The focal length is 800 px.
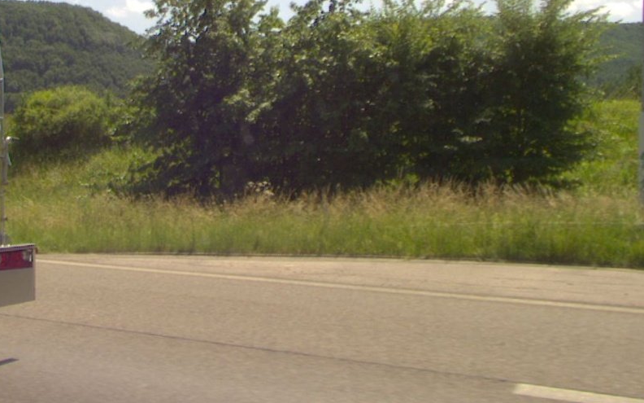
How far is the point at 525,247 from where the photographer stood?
52.0 feet

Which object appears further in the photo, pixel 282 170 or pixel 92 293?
pixel 282 170

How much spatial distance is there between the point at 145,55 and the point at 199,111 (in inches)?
90.8

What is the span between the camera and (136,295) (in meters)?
9.66

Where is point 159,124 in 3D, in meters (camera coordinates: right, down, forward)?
(-4.81, -2.19, 23.29)

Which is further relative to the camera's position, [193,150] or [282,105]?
[193,150]

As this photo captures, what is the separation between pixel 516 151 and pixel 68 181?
19.1 meters

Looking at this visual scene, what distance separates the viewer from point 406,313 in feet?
30.1

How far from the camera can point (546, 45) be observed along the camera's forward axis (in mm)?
21833

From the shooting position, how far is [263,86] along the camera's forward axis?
83.1ft

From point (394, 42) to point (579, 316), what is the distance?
41.1 ft

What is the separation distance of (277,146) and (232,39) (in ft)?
10.5

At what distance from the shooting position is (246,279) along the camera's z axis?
1177cm

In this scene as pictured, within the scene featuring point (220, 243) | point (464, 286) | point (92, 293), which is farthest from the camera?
point (220, 243)

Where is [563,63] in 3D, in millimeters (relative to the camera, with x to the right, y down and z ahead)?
(6086, -3432, 21824)

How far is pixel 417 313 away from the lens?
9131 millimetres

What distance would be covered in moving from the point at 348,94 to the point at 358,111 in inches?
21.5

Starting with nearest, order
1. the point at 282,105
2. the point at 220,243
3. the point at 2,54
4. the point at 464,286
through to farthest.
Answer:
1. the point at 2,54
2. the point at 464,286
3. the point at 220,243
4. the point at 282,105

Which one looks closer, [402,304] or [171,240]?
[402,304]

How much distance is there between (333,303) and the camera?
31.7 ft

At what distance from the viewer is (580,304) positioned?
34.5 feet

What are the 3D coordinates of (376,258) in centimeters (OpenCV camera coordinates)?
(99, 103, 1569)

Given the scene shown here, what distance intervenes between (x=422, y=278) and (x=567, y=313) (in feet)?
10.9
